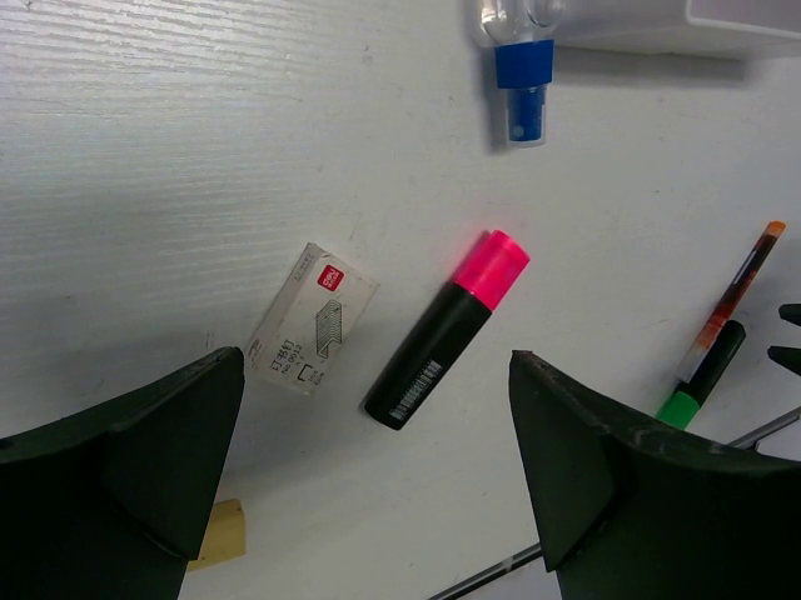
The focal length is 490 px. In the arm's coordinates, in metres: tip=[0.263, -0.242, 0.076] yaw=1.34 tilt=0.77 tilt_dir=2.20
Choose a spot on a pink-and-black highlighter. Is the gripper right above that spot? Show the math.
Pink-and-black highlighter: at (468, 299)
Spot straight below the gripper: (311, 314)
Offset right in the image ≈ 0.076 m
Offset up in the image ≈ -0.007 m, after correcting for the viewing angle (in raw pixels, the point is above the landing spot)
Image right, in the arm's axes = (cos(yaw), sin(yaw)) = (cos(1.34), sin(1.34)) = (0.229, 0.973)
Image up, in the arm's axes = (-sin(yaw), cos(yaw)) = (-0.973, 0.229)
Move = offset right · image right + offset up · image up = 0.076 · (0.229, 0.973) + (-0.007) · (-0.973, 0.229) = (0.024, 0.072) m
Goal = tip + move = (0.263, -0.242) + (0.024, 0.072) = (0.287, -0.170) m
Length of the move = √(0.024² + 0.072²) = 0.076 m
Lined up (within 0.02 m)? 0.076 ≥ 0.02, so no
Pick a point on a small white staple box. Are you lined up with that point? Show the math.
Small white staple box: at (323, 296)
Spot straight below the gripper: (311, 314)
Offset right in the image ≈ 0.005 m
Offset up in the image ≈ 0.005 m
Image right, in the arm's axes = (cos(yaw), sin(yaw)) = (cos(1.34), sin(1.34)) = (0.229, 0.973)
Image up, in the arm's axes = (-sin(yaw), cos(yaw)) = (-0.973, 0.229)
Move = offset right · image right + offset up · image up = 0.005 · (0.229, 0.973) + 0.005 · (-0.973, 0.229) = (-0.004, 0.006) m
Goal = tip + move = (0.263, -0.242) + (-0.004, 0.006) = (0.259, -0.236) m
Length of the move = √((-0.004)² + 0.006²) = 0.007 m
Lined up (within 0.02 m)? 0.007 < 0.02, so yes
